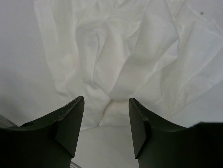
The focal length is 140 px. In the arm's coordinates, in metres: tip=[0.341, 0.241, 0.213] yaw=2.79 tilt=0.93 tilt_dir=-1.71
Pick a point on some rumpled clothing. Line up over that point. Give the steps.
Rumpled clothing: pixel (118, 52)
Going straight down, the gripper lands at: (129, 94)
Error right in the picture: about -0.028 m
Error up in the picture: about 0.103 m
Picture right, in the arm's axes = (cos(yaw), sin(yaw)) = (cos(2.79), sin(2.79)) = (-0.939, 0.344)
Picture up, in the arm's axes = (-sin(yaw), cos(yaw)) = (-0.344, -0.939)
Move = error right * picture right + error up * picture up = -0.028 * (-0.939, 0.344) + 0.103 * (-0.344, -0.939) = (-0.009, -0.106) m
Goal = tip + move = (0.341, 0.241) + (-0.009, -0.106) = (0.332, 0.135) m
Length of the move = sqrt((-0.009)^2 + (-0.106)^2) = 0.106 m
Lined up before the move (within 0.02 m)? 0.106 >= 0.02, so no
